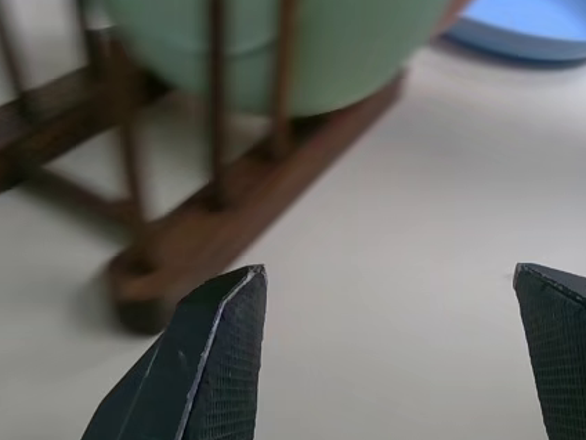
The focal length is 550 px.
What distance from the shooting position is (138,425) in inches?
2.44

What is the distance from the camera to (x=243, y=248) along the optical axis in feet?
0.725

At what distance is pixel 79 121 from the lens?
0.254 metres

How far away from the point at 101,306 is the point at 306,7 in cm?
12.8

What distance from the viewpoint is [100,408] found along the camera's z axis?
0.067 metres

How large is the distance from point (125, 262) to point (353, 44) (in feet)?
0.363

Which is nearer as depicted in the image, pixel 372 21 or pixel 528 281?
pixel 528 281

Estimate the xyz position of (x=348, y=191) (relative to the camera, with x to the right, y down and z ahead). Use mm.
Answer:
(27, -13, 257)

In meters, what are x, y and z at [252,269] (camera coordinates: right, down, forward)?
(-0.007, 0.009, 0.097)

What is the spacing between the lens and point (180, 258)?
7.52 inches

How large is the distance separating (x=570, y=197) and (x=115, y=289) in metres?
0.219

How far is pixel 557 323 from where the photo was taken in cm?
8.1

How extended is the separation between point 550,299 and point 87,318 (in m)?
0.160

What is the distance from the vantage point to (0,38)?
219 mm

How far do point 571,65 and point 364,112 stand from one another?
7.86 inches

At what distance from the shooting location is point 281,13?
0.616 feet

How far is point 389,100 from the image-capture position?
0.304 metres

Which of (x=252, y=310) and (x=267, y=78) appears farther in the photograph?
(x=267, y=78)

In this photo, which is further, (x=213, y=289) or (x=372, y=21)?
(x=372, y=21)

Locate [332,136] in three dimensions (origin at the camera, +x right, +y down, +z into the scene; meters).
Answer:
(0.019, -0.039, 0.257)
